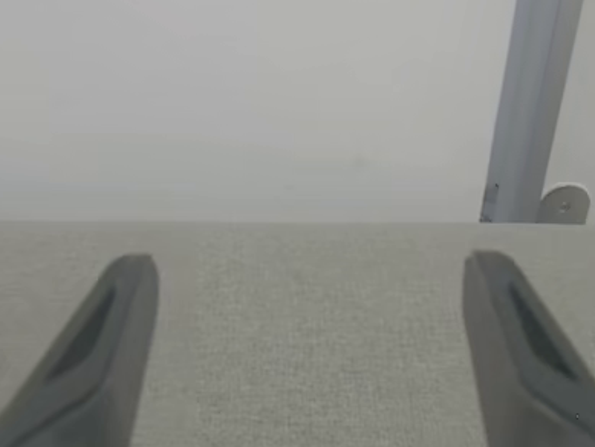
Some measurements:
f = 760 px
Q: What depth would a depth sensor at the camera report for the spot at pixel (x=113, y=414), in inches?
A: Approximately 3.4 in
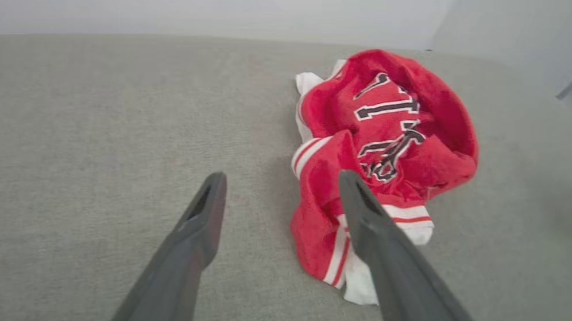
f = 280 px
Q: What depth would a depth sensor at the camera report for the garment at (x=383, y=156), in inches?
A: Approximately 9.2 in
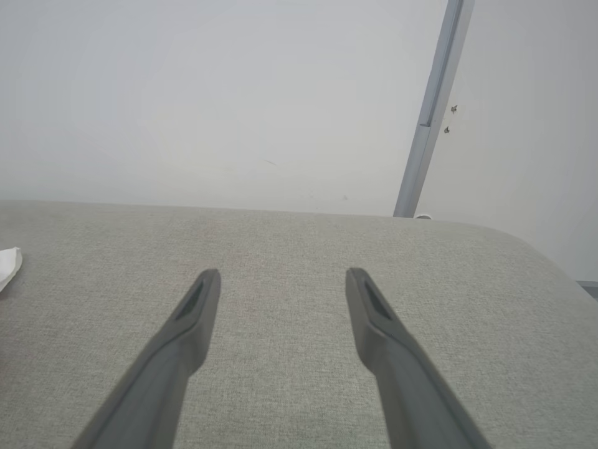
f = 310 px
Q: What depth would a depth sensor at the camera report for the pole at (x=432, y=112), in inches?
A: Approximately 21.8 in
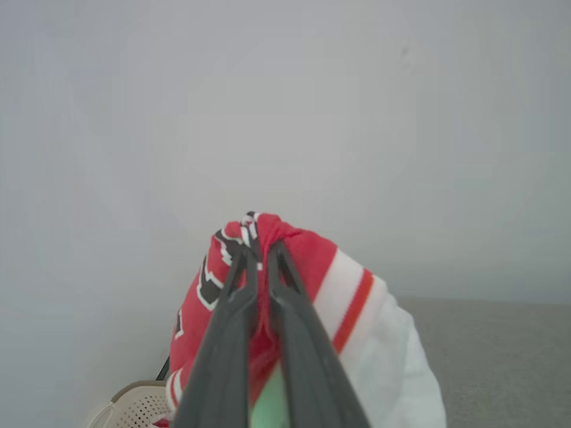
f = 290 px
Q: What depth would a depth sensor at the camera report for the spot at pixel (x=532, y=55), in inches?
A: Approximately 14.3 in
